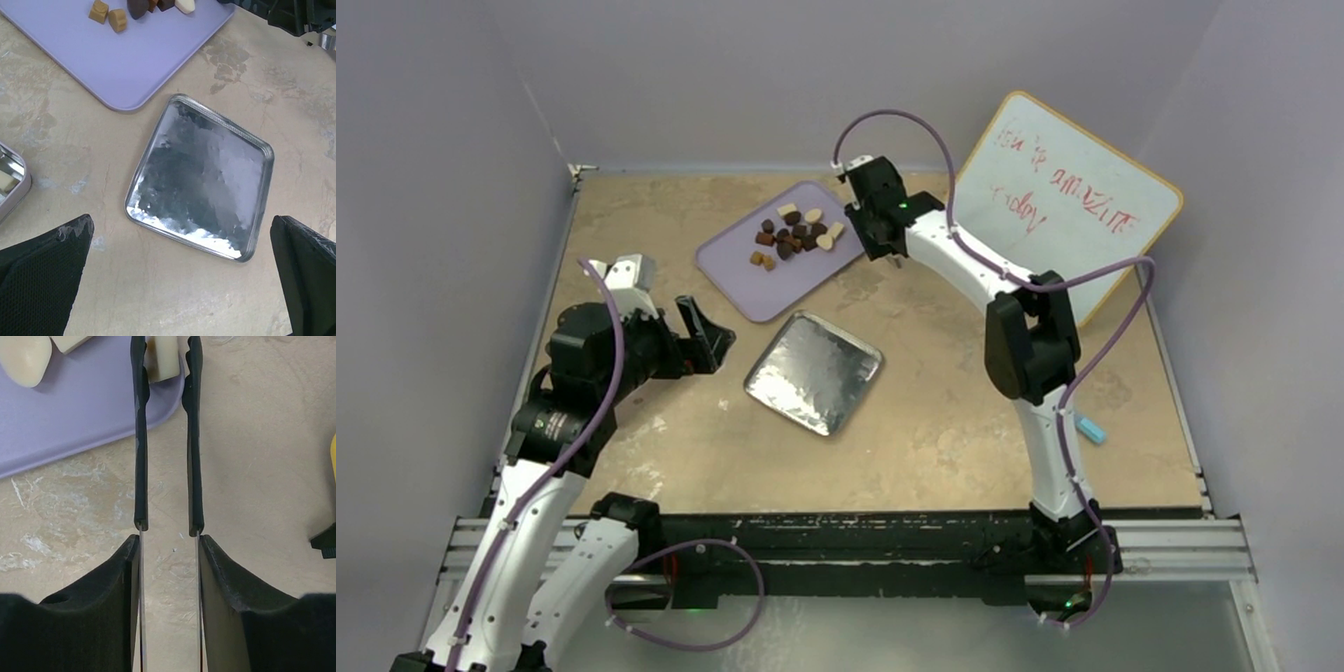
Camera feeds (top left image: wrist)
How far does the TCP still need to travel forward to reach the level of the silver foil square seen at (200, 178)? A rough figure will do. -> ~0.19 meters.
